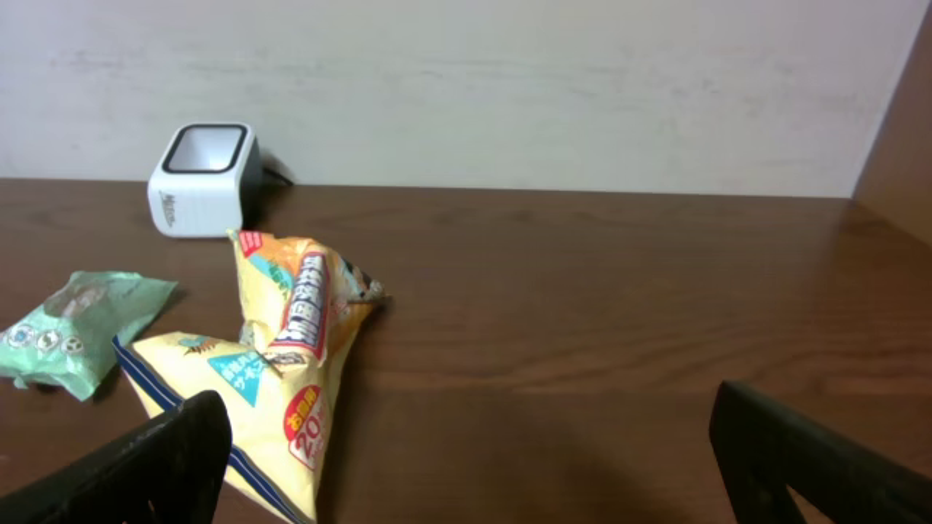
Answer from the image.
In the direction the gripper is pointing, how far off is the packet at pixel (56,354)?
6.5 in or so.

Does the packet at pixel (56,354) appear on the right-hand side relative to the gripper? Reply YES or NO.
NO

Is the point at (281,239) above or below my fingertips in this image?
In the image, the point at (281,239) is above the fingertips.

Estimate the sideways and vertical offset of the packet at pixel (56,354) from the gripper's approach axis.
It's 9.9 in to the left and 4.0 in down in the gripper's frame.

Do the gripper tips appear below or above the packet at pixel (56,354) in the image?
The gripper tips appear below the packet at pixel (56,354) in the image.

